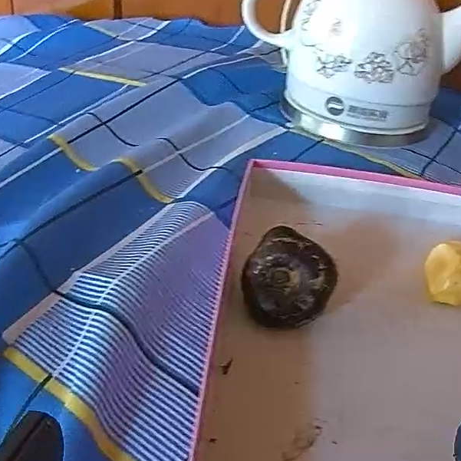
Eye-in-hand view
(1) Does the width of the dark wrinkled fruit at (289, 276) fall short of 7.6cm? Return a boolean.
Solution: True
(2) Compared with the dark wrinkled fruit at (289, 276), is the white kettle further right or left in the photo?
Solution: Right.
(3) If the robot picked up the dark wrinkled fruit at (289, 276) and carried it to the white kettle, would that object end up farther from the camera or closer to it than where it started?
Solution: Farther.
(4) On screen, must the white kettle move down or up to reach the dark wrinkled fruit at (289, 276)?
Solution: Down.
